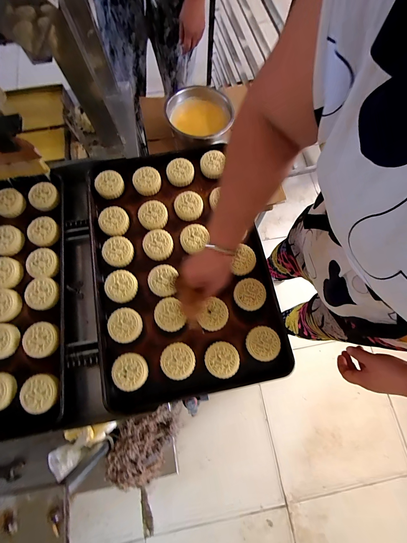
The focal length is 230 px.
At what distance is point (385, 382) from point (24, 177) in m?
0.89

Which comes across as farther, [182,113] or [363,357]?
[182,113]

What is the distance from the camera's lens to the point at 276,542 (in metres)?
0.98

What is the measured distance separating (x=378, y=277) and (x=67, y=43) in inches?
26.56

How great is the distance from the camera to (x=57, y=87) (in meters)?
0.68

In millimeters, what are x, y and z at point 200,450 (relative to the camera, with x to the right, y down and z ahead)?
(-14, 813, 1066)

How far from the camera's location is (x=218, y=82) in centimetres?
146.9

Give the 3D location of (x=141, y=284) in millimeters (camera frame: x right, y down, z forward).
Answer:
(-147, 31, 558)

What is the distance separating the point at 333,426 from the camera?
1.12 m

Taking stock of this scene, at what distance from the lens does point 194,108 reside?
2.778 ft

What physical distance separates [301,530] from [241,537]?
0.830 ft

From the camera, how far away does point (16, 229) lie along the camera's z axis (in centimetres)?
58.7

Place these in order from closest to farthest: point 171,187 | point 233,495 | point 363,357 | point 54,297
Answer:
point 363,357, point 54,297, point 171,187, point 233,495

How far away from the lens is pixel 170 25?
2.630ft

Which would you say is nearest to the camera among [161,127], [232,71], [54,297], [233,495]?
[54,297]

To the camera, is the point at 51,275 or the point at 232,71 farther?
the point at 232,71

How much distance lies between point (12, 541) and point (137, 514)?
1065 millimetres

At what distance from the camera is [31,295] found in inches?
20.97

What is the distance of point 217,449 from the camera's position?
1.08m

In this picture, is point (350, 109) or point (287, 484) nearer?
point (350, 109)

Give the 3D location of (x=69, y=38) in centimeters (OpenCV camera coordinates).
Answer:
(-26.0, -45.3, 45.7)

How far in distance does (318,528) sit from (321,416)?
16.09 inches

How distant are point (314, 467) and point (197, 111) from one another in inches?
62.10
